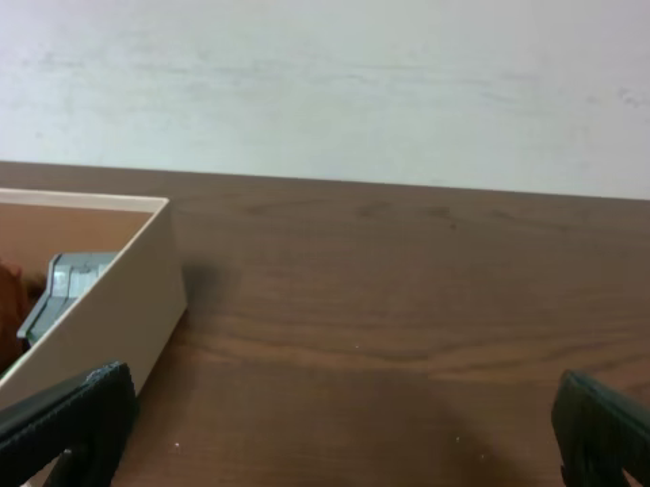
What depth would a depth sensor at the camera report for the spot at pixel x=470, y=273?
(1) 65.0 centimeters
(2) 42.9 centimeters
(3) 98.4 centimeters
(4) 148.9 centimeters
(2)
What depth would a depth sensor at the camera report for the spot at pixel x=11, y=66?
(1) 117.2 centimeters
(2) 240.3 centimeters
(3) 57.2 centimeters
(3)
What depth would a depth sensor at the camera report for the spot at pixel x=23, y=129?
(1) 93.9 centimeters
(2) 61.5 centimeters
(2)
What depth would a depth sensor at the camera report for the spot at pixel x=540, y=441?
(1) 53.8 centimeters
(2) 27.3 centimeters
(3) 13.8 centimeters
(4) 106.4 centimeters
(2)
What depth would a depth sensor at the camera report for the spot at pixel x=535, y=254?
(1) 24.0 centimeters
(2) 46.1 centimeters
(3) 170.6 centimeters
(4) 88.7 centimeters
(2)
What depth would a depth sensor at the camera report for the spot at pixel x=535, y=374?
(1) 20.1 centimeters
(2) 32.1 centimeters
(2)
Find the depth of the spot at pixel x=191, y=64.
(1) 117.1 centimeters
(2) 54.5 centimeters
(2)
